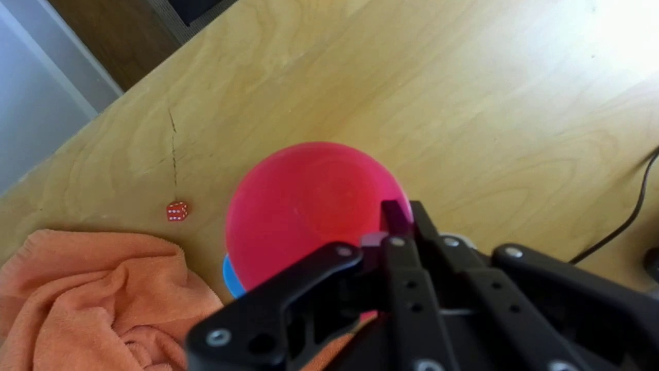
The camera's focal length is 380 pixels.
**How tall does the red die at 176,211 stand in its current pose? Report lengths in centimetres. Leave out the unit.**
1.6

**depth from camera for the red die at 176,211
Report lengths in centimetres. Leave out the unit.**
36.5

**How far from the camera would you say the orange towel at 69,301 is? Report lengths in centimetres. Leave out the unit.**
34.9

